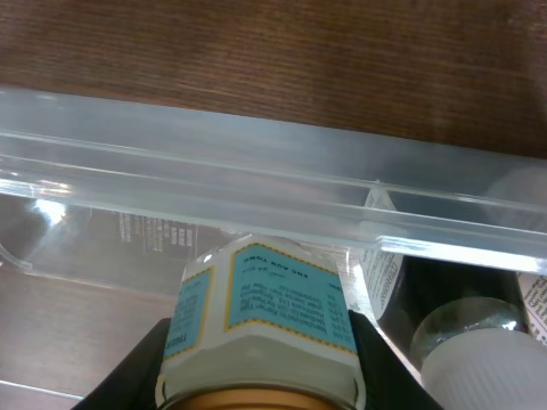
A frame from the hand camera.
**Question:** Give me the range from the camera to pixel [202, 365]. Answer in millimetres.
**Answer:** Depth: 67 millimetres.

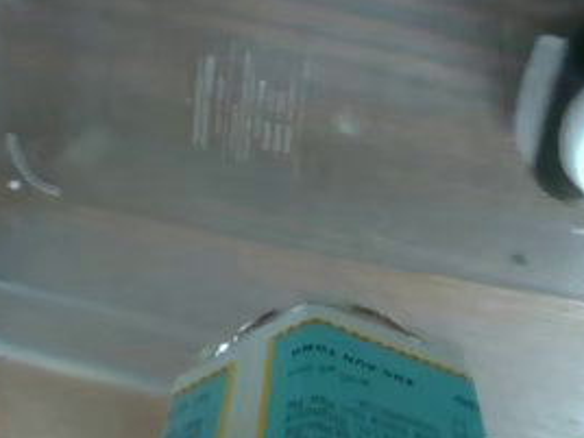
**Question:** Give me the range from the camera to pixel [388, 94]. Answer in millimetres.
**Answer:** Depth: 265 millimetres.

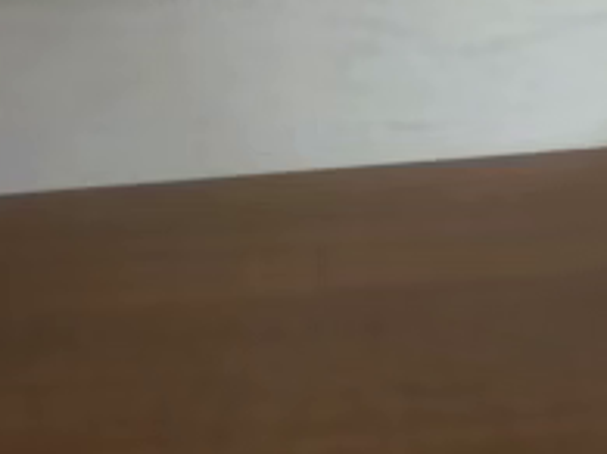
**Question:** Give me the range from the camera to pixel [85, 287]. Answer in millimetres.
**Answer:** Depth: 550 millimetres.

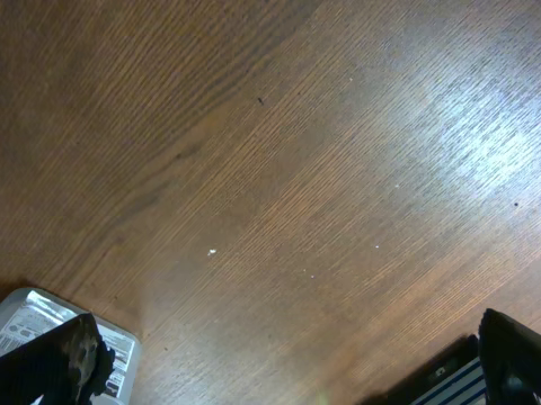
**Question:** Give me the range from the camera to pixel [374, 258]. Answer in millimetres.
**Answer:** Depth: 307 millimetres.

